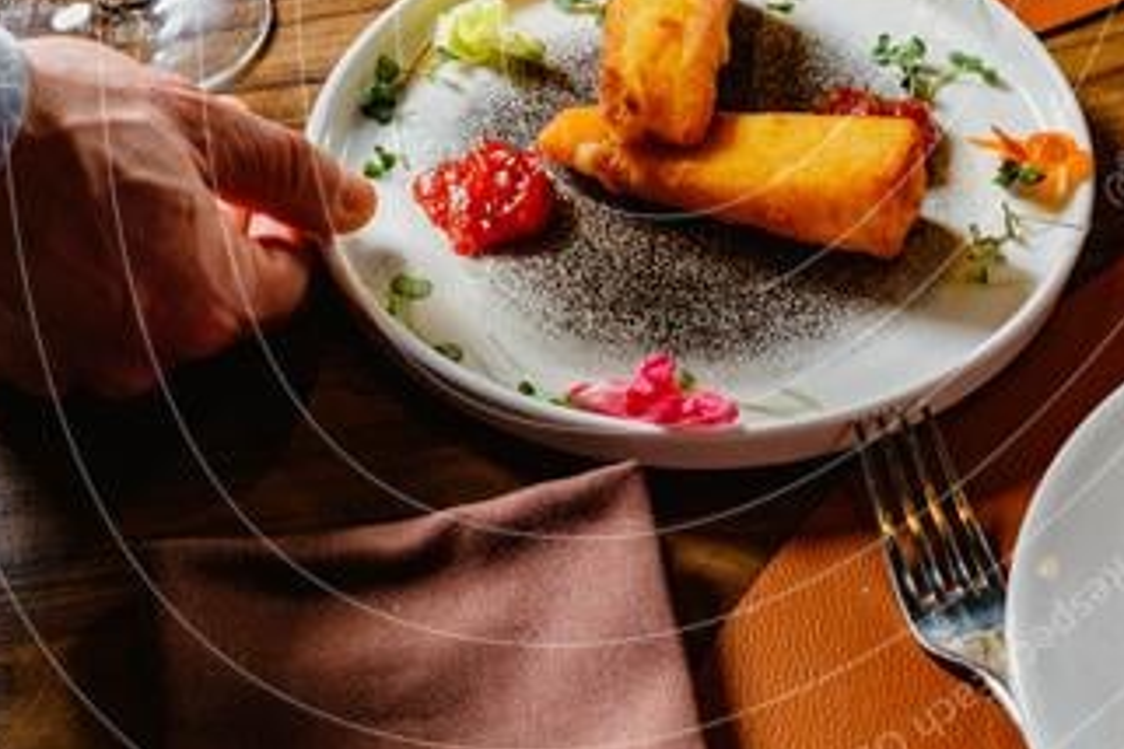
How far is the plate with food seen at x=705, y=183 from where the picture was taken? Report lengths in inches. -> 44.2 inches
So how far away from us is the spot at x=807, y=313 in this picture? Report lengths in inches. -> 43.7 inches
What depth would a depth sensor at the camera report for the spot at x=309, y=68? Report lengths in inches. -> 46.8 inches
